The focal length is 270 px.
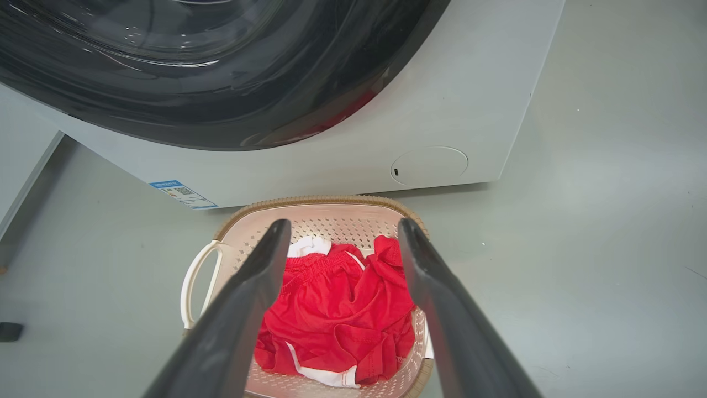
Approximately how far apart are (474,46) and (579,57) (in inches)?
17.72

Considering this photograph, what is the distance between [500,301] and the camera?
37.6 centimetres

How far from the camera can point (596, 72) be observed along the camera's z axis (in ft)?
1.57

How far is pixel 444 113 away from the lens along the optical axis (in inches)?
12.19

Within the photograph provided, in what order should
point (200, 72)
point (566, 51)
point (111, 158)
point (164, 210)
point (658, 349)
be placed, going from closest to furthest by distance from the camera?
point (200, 72)
point (658, 349)
point (111, 158)
point (566, 51)
point (164, 210)

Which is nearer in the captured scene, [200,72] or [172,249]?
[200,72]

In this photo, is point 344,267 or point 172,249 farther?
point 172,249

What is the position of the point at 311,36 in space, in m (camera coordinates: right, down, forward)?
(-0.036, -0.146, 0.211)

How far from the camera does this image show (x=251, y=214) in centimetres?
38.4

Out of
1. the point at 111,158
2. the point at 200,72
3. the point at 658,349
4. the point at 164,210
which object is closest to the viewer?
the point at 200,72

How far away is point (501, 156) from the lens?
377 mm

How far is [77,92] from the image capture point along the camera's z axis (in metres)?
0.27

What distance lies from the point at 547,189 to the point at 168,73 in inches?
20.44

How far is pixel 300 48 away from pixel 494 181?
14.47 inches

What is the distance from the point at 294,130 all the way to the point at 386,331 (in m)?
0.28

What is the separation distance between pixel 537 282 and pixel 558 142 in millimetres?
245

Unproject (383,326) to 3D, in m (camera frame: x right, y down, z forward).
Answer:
(0.035, 0.138, 0.354)

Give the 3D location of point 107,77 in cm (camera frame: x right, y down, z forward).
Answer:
(-25.7, -14.9, 26.4)

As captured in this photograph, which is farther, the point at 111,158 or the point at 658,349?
the point at 111,158

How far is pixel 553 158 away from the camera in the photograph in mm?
437

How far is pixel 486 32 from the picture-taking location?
0.745 ft

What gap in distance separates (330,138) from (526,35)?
0.23 metres

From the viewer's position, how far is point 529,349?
1.122 ft
